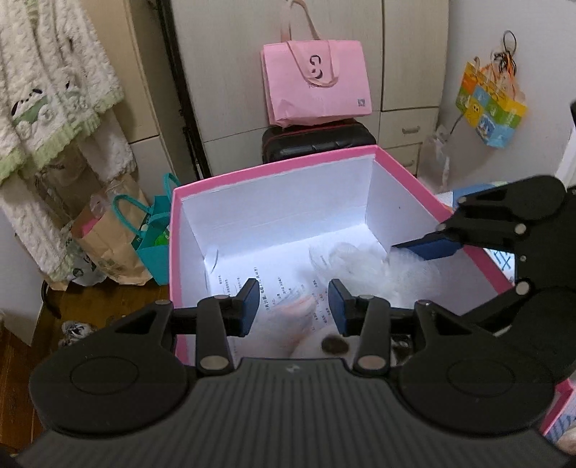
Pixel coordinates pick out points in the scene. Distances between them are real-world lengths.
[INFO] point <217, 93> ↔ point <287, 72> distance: 23.8 centimetres
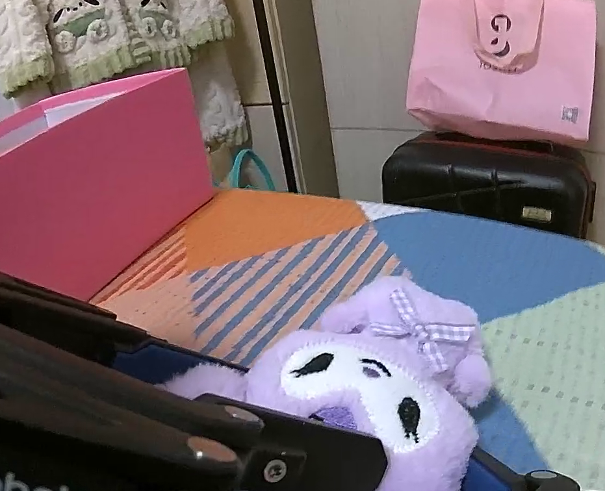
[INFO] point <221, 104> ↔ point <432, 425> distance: 122.4 centimetres
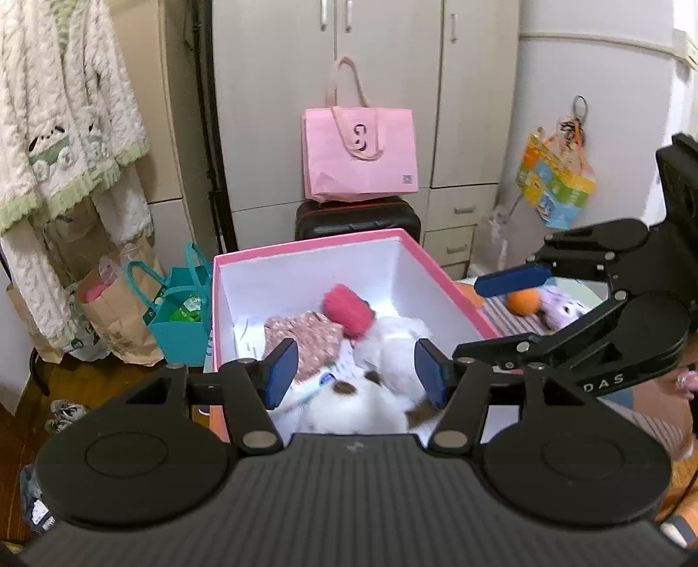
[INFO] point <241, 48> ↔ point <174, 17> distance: 35.9 centimetres
